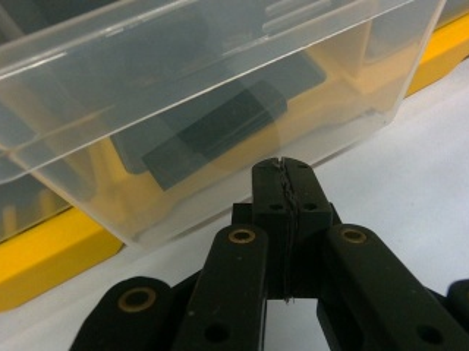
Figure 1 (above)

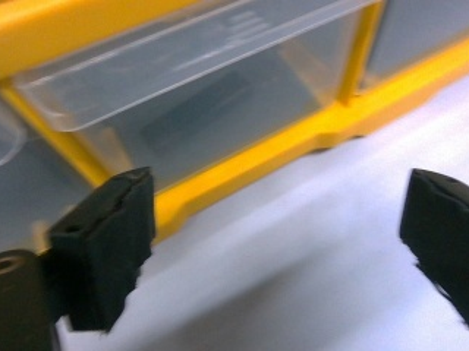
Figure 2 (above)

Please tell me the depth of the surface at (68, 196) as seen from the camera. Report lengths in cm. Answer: 12.1
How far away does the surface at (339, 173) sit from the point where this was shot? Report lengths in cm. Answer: 17.3
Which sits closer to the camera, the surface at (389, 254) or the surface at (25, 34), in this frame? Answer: surface at (25, 34)
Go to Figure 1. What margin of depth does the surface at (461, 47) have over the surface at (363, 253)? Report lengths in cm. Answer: 8.7
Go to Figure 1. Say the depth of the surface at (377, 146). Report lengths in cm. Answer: 15.0
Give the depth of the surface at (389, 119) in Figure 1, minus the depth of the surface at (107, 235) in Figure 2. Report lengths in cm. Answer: 8.5
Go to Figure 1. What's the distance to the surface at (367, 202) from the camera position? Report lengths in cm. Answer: 13.7
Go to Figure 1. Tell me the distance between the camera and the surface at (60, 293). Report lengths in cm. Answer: 13.8
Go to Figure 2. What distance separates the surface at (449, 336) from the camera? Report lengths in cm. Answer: 13.0
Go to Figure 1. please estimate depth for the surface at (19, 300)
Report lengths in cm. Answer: 13.3
